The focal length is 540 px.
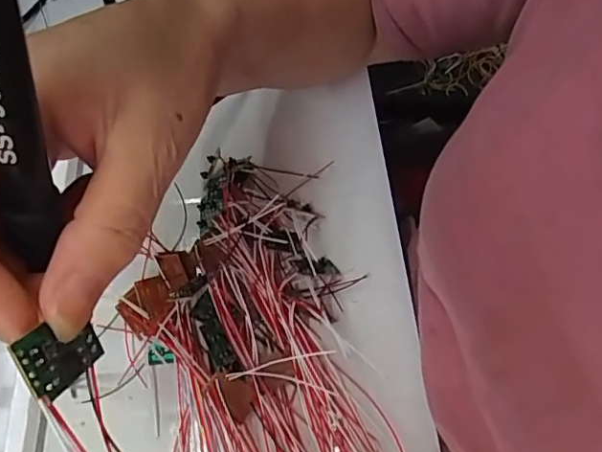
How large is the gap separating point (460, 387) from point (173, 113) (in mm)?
206

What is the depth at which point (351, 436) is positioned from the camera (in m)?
0.303

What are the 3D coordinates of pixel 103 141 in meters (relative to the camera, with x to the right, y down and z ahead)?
(-0.059, -0.025, 0.157)

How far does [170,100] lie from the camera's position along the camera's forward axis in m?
0.168

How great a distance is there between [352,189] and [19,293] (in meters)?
0.253

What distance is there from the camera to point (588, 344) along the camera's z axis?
0.199m

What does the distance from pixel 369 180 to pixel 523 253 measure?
0.511 feet

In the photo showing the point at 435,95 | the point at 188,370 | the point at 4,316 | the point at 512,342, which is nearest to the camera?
the point at 4,316

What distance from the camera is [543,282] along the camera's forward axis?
0.703 feet

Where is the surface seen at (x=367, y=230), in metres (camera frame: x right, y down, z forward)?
(0.043, 0.003, 0.354)

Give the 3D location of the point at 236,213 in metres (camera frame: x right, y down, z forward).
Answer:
(-0.041, -0.008, 0.342)

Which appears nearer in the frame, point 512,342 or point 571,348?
point 571,348

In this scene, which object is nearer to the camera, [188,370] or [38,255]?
[38,255]

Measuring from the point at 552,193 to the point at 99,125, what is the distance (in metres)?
0.165

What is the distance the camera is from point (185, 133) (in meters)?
0.171

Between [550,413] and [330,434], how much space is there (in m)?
0.124

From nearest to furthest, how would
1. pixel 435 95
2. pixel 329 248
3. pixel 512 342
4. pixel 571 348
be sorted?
pixel 571 348 → pixel 512 342 → pixel 329 248 → pixel 435 95

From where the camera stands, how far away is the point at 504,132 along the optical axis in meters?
0.242

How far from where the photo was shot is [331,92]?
0.377 m

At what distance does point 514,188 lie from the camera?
22.5 centimetres

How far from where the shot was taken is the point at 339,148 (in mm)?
371

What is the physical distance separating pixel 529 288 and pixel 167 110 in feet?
0.509
